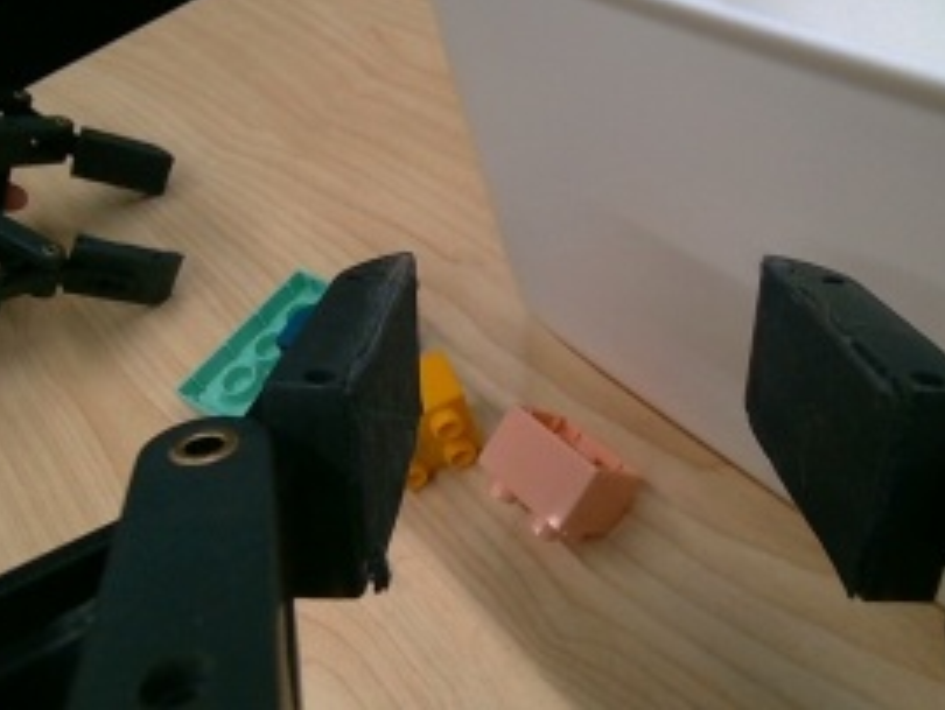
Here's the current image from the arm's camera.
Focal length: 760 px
check: width of the pale pink plastic brick @ (554, 473) < 4 inches? (yes/no) yes
What's the range from the camera to the white plastic bin @ (915, 85)? Answer in a sentence. The white plastic bin @ (915, 85) has a depth from the camera of 3.7 inches.
